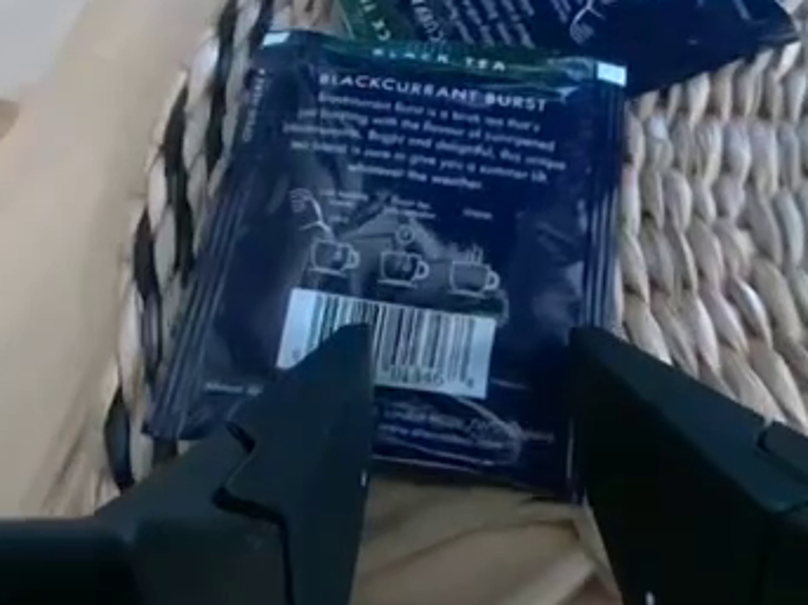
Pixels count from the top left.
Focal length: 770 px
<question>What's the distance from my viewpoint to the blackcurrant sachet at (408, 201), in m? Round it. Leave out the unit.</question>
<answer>0.12</answer>
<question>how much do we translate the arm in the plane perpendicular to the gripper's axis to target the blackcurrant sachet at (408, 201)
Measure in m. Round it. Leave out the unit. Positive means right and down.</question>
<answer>(-0.01, -0.02)</answer>
